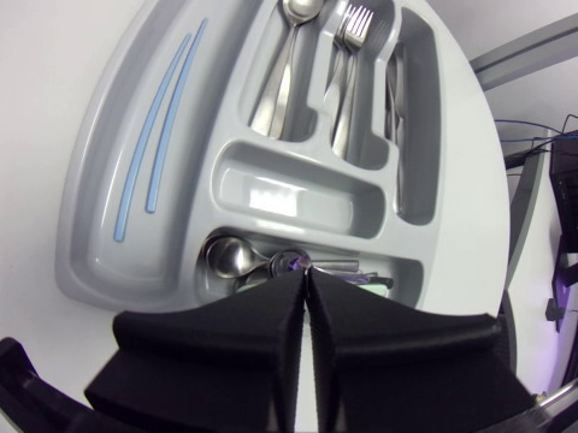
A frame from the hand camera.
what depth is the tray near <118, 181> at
Its depth is about 165 mm.
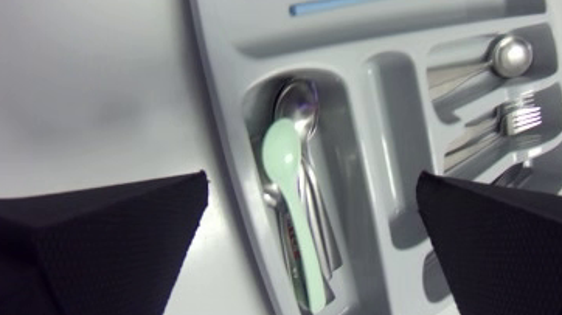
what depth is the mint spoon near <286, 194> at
Its depth is about 193 mm.
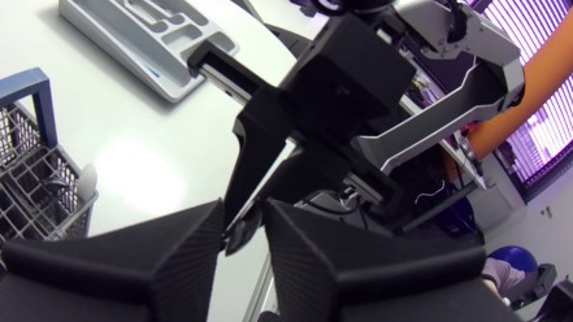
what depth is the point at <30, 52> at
Its depth is about 331 mm.
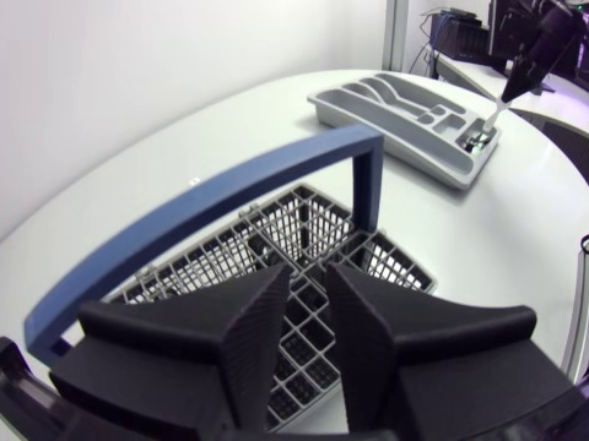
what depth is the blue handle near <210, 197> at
Its depth is about 98 mm.
